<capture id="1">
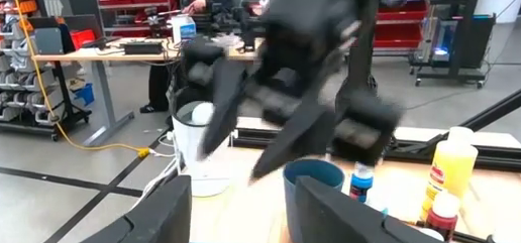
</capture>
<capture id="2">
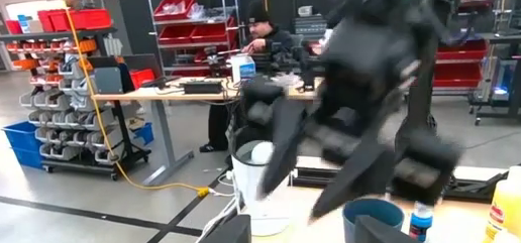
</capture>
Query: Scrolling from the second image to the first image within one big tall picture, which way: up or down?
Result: down
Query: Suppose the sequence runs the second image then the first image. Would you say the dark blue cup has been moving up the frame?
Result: yes
